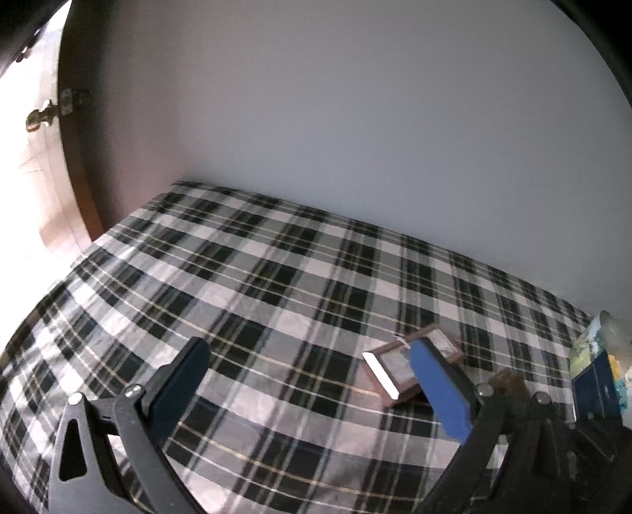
The spot at (491,189) is how far from the camera?
Answer: 0.216 m
The spot at (420,267) is how far from the spot at (438,397)?
Answer: 0.189 m
Estimate the camera's range to the spot at (243,393).
Answer: 0.134 m
I need to know: is the spot at (420,267) nearer the camera than the spot at (309,467) is? (Y/N)
Answer: N
How distant is the spot at (309,467) from the spot at (264,211)?
Answer: 0.262 m
What depth does the camera see the spot at (264,211) at?
Answer: 0.284 m
